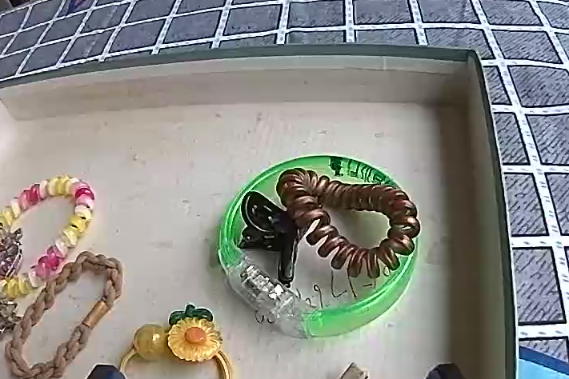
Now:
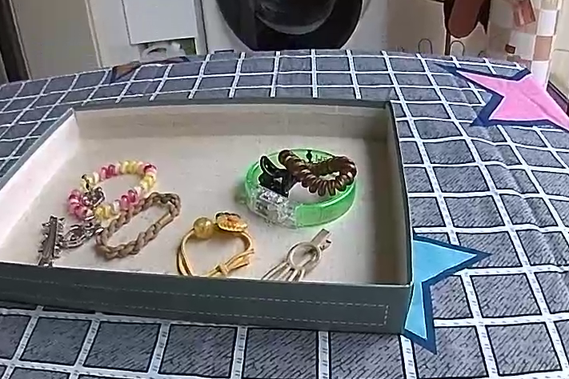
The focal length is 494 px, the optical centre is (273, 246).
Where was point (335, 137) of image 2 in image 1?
[383, 105]
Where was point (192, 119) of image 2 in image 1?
[157, 85]
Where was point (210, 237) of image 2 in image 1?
[162, 360]
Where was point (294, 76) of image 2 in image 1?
out of view
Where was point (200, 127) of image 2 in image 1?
[165, 98]
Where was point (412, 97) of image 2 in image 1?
[499, 17]
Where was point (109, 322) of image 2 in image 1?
out of view
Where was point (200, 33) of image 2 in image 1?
out of view
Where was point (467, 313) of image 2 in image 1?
out of view
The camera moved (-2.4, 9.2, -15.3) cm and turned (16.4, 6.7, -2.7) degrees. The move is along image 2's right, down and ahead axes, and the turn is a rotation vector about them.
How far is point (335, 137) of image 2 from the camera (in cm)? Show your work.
Same point in image 1: (383, 105)
Lens distortion: too large to triangulate
Estimated depth ~ 40.1 cm
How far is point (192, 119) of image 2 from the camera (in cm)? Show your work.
Same point in image 1: (157, 85)
Lens distortion: too large to triangulate
Estimated depth ~ 41.0 cm
